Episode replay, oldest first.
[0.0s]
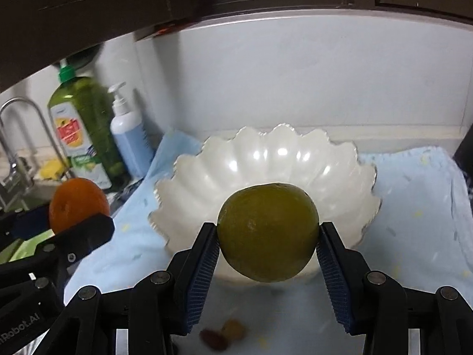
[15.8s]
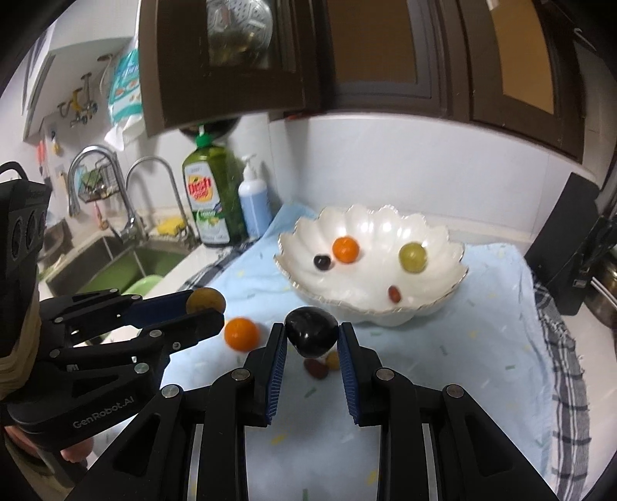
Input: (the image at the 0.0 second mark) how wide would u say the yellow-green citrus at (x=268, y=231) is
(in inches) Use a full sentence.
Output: The breadth of the yellow-green citrus at (x=268, y=231) is about 1.8 inches.
